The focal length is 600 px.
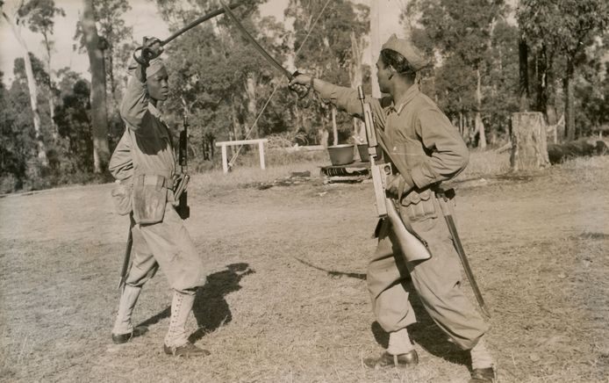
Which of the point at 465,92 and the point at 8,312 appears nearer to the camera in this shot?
the point at 8,312

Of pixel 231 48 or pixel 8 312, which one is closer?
pixel 8 312

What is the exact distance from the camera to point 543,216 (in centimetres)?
1047

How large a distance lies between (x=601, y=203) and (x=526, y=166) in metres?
4.84

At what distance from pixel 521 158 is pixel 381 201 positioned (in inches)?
500

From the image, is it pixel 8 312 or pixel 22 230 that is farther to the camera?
pixel 22 230

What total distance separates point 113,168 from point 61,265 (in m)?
4.74

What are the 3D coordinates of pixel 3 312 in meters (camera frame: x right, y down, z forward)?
(-3.44, 1.38, 6.85)

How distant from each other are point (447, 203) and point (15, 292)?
6.12 metres

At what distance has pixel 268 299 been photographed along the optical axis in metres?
6.57

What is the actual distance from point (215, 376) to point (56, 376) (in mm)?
1310

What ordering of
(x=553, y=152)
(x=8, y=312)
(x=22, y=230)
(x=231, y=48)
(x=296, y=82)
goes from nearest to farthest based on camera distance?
(x=296, y=82) → (x=8, y=312) → (x=22, y=230) → (x=553, y=152) → (x=231, y=48)

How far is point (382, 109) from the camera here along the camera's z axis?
457 cm

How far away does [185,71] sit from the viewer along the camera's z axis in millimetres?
51906

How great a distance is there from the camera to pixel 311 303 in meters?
6.28

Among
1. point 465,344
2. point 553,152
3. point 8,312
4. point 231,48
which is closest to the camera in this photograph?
point 465,344

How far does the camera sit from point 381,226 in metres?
4.54

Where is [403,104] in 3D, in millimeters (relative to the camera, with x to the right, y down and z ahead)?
(701, -613, 4258)

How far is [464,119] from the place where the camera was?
2697 inches

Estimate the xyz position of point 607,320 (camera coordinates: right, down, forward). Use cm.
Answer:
(260, 110, 514)

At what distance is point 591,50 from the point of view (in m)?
58.9

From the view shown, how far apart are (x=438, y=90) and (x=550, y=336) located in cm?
5500

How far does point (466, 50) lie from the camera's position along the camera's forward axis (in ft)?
186
